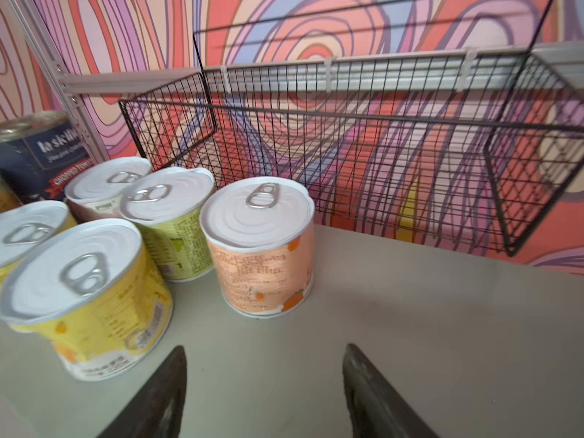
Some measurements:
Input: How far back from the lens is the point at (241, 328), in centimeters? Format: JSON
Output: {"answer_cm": 16}
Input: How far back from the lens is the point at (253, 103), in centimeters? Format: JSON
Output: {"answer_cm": 41}
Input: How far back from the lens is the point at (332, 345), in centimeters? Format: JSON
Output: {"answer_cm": 15}
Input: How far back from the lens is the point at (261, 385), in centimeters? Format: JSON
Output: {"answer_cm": 14}
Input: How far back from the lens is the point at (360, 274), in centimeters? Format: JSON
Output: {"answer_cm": 20}
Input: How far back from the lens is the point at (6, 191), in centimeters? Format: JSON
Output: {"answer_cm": 18}
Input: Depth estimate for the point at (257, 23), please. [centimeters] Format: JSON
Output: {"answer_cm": 34}
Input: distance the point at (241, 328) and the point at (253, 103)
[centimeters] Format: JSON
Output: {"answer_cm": 35}
